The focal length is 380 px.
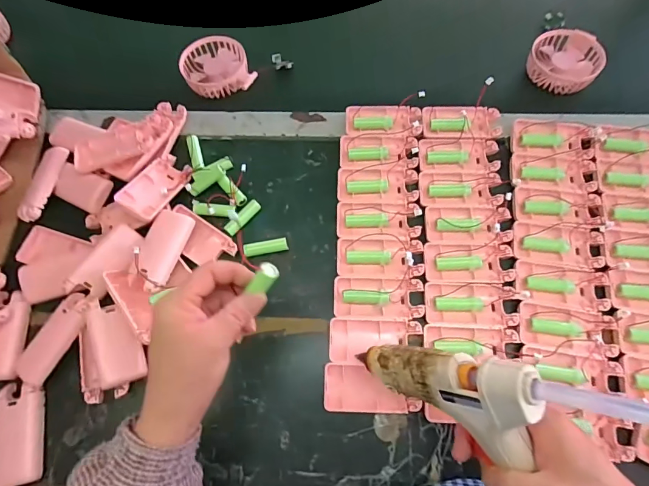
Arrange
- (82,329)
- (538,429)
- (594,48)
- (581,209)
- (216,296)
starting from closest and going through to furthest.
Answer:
1. (538,429)
2. (216,296)
3. (82,329)
4. (581,209)
5. (594,48)

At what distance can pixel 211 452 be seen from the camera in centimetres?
37.0

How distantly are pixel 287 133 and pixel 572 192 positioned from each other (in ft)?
1.147

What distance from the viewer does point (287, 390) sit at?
1.286 ft

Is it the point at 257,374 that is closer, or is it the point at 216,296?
the point at 216,296

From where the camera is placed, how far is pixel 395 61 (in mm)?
682

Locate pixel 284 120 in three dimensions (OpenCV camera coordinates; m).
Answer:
(-0.053, -0.162, 0.503)

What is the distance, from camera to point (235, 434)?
377 millimetres

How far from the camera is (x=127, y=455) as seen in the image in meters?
0.251

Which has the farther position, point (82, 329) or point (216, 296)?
point (82, 329)

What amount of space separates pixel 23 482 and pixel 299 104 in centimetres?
66.7

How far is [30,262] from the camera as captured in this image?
0.432 meters

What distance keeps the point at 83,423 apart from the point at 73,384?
4.0 centimetres

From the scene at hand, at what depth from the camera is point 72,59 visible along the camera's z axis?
0.715 metres

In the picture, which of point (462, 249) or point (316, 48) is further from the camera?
point (316, 48)

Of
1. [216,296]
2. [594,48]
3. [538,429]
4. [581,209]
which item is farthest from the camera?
[594,48]

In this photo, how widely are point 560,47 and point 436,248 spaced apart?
35.3cm

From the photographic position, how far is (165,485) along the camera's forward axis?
256mm

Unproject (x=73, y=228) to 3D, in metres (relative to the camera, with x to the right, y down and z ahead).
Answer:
(-0.296, -0.017, 0.450)

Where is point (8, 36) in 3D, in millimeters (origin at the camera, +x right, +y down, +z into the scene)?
(-487, -318, 587)

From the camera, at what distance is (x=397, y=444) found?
1.214 feet

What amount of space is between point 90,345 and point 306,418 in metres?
0.232

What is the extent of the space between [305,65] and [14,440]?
0.670m
